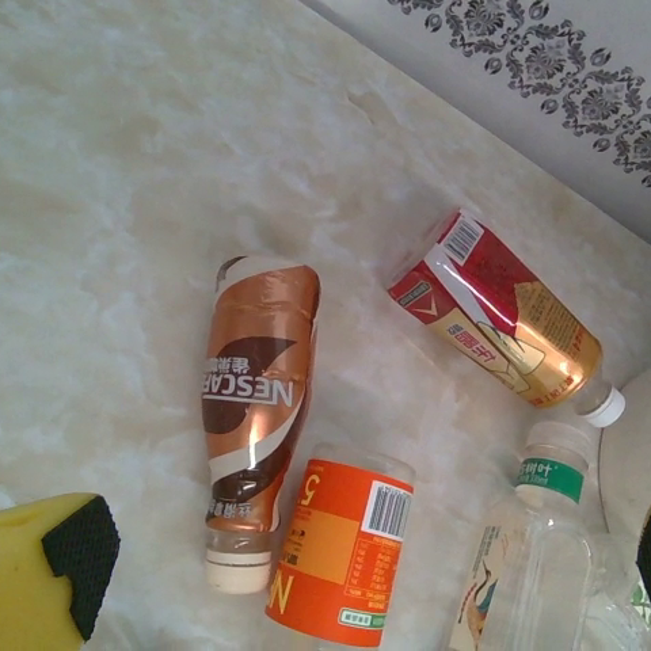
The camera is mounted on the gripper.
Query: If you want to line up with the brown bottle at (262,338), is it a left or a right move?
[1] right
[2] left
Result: 2
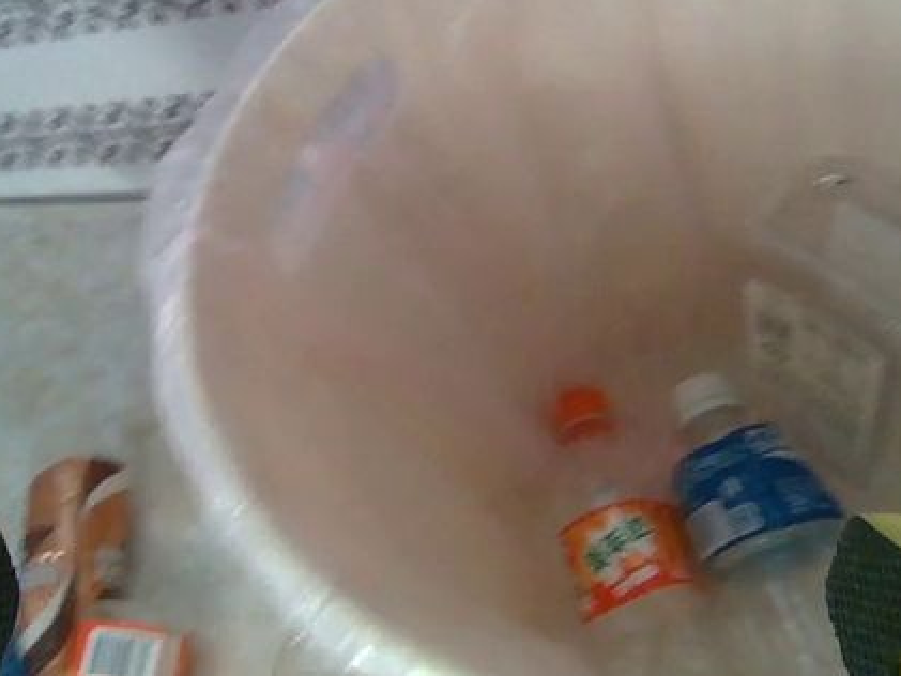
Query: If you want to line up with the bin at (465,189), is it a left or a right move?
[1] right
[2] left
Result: 1
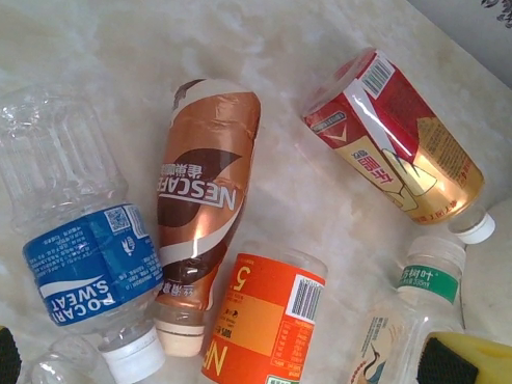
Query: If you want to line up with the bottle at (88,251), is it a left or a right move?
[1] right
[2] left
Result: 2
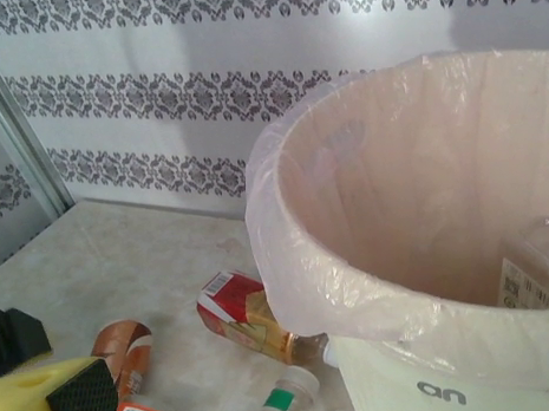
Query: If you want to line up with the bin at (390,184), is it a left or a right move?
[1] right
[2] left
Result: 1
